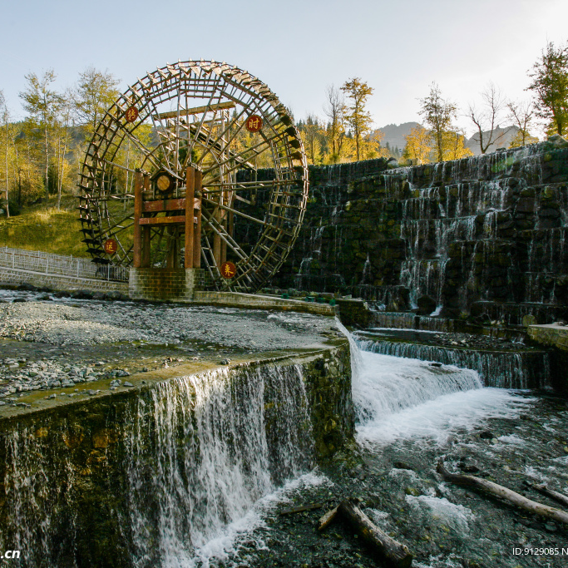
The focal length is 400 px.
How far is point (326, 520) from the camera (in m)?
4.451
